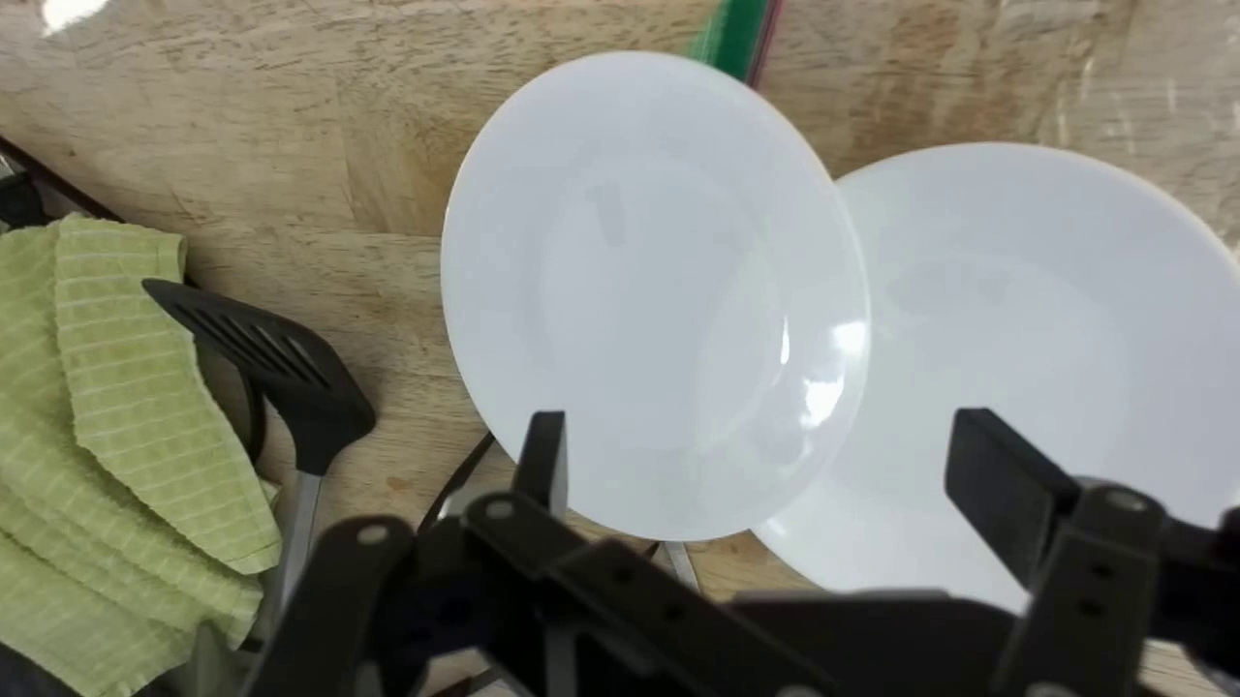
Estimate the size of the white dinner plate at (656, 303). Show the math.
Real size ~ 16.8 cm
Edge pixels: (595, 56), (712, 536)
Size in pixels = sqrt((712 - 595)**2 + (536 - 56)**2) = 494 px
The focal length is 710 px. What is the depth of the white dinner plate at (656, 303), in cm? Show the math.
Distance = focal length * real size / size in pixels = 710 * 16.8 / 494 = 24.1 cm
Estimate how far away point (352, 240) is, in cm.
30.8
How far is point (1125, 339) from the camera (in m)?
0.218
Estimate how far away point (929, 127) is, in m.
0.221
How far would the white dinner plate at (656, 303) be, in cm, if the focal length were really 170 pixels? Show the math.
Distance = focal length * real size / size in pixels = 170 * 16.8 / 494 = 5.8 cm
